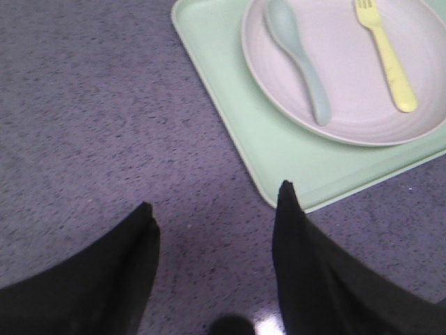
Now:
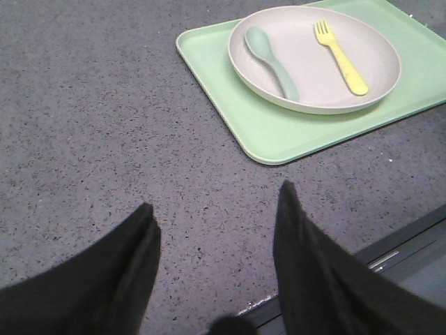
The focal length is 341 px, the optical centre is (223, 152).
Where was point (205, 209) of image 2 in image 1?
[210, 274]
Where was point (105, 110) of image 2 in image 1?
[84, 119]
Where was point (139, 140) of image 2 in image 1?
[128, 169]
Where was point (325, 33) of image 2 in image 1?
[368, 7]
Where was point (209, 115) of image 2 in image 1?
[216, 131]
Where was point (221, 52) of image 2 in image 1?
[233, 31]
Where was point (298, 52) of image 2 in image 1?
[332, 36]
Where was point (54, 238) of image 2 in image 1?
hidden
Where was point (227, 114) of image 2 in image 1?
[239, 132]
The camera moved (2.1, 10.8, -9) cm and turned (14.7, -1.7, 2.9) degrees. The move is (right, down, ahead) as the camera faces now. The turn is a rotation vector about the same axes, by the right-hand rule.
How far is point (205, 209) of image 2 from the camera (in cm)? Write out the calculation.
In image 1: (210, 274)
Lens distortion: small
Corrected for the turn = (210, 274) rotated by (-14.7, 1.7, -2.9) degrees = (229, 386)
Parallax in y = 386 - 209 = 177 px
Pixels from centre = 386 - 152 = 234 px
Depth = (focal length × move down - pixels from centre × move ahead) / parallax = (341 × 10.8 - 234 × (-9)) / 177 = (3682.8 - (-2106)) / 177 = 5788.8 / 177 = 32.7 cm
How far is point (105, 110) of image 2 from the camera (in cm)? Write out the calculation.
In image 1: (84, 119)
Lens distortion: small
Corrected for the turn = (84, 119) rotated by (-14.7, 1.7, -2.9) degrees = (95, 214)
Parallax in y = 214 - 110 = 104 px
Pixels from centre = 214 - 152 = 62 px
Depth = (focal length × move down - pixels from centre × move ahead) / parallax = (341 × 10.8 - 62 × (-9)) / 104 = (3682.8 - (-558)) / 104 = 4240.8 / 104 = 40.8 cm
